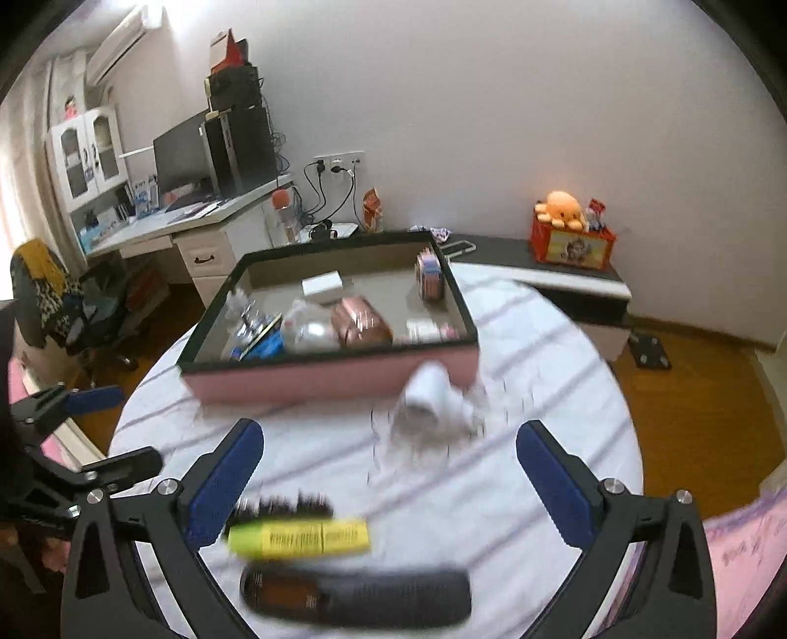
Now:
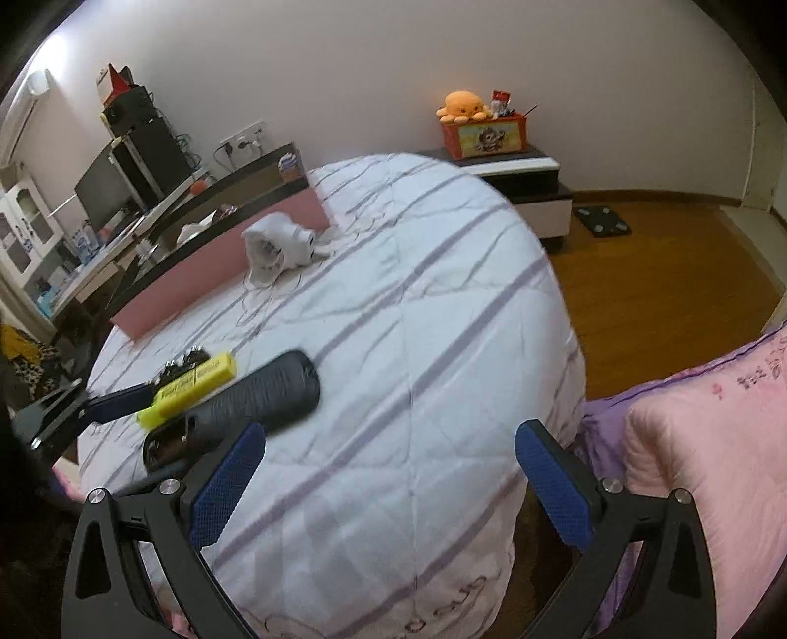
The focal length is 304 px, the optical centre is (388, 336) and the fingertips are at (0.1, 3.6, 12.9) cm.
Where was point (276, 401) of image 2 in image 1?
[430, 612]
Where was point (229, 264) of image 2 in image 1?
[356, 389]
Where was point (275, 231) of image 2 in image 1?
[443, 404]
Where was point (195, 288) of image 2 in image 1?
[304, 394]
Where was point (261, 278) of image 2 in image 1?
[400, 433]
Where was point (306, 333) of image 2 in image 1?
[456, 531]
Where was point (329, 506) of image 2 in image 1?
out of view
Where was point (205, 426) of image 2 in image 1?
[343, 609]
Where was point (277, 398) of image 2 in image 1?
[432, 610]
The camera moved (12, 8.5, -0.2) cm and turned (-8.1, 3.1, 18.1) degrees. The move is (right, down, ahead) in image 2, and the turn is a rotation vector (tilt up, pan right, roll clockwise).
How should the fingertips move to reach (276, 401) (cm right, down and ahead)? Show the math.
Match in image 1: (430, 612)
Lens distortion: too large to triangulate
Depth ~ 14.5 cm
Right of the camera ~ -5.7 cm
Down from the camera ~ 3.3 cm
Offset = (right, down, depth) - fingertips = (-5.7, 3.3, 14.5) - (0.1, 3.6, 12.9) = (-5.8, -0.3, 1.6) cm
Between the fingers? no
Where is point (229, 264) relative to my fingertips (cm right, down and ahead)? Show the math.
Match in image 1: (356, 389)
Lens distortion: too large to triangulate
Depth ~ 25.5 cm
Right of the camera ~ -15.1 cm
Down from the camera ~ -6.8 cm
Offset = (right, down, depth) - fingertips = (-15.1, -6.8, 25.5) - (0.1, 3.6, 12.9) = (-15.2, -10.4, 12.6) cm
Between the fingers? no
